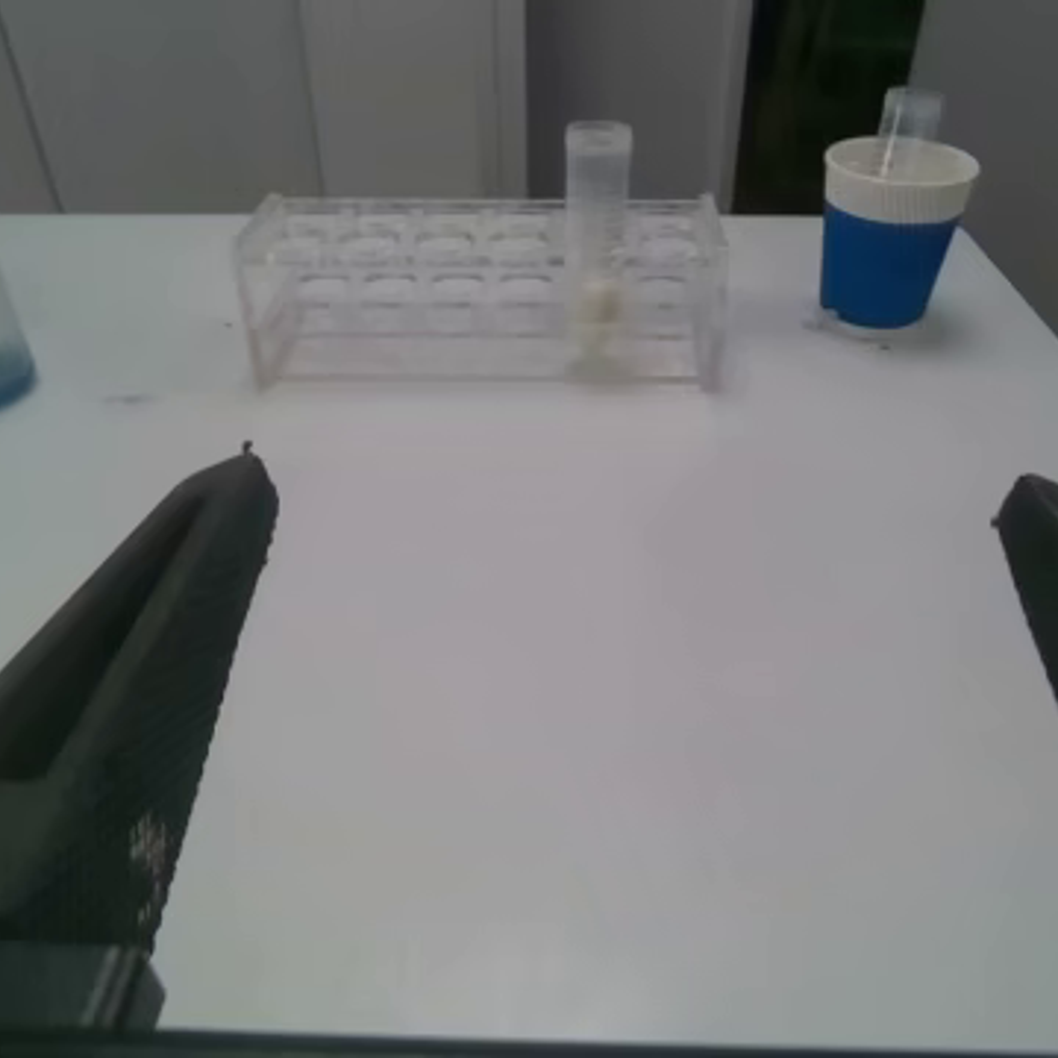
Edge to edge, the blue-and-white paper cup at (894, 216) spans 0.064 m.
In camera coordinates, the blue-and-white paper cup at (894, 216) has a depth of 0.480 m.
